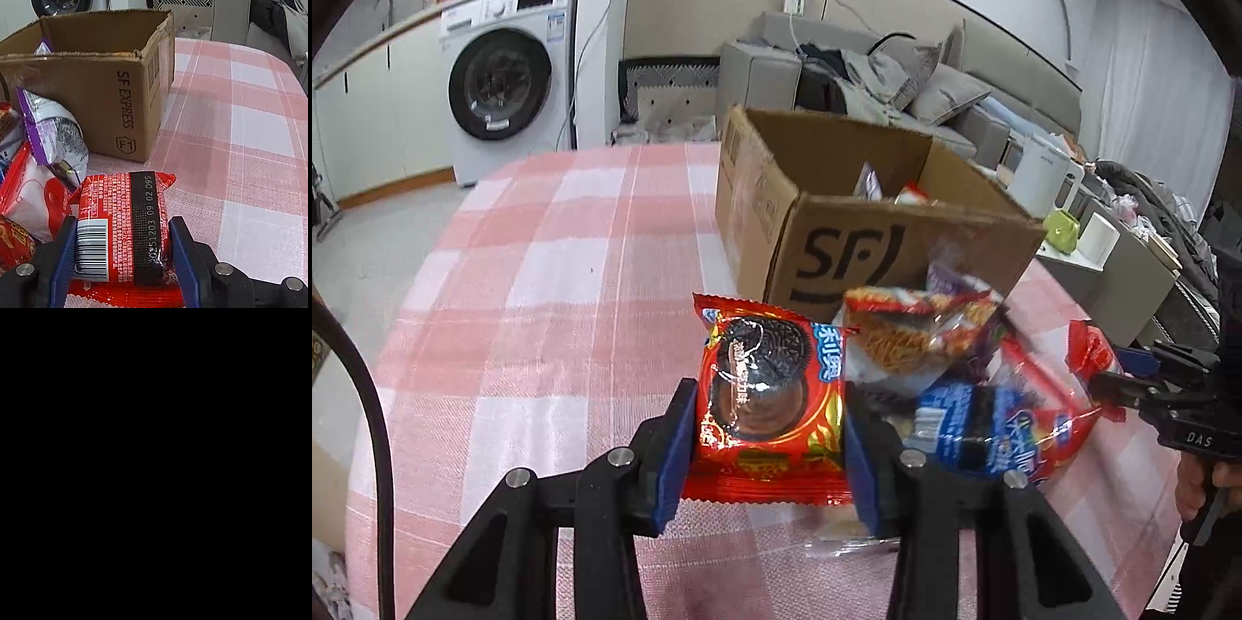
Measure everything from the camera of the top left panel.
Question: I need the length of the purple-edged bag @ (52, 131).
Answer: Probably 8.7 centimeters.

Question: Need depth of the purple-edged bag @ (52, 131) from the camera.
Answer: About 20.2 centimeters from the camera.

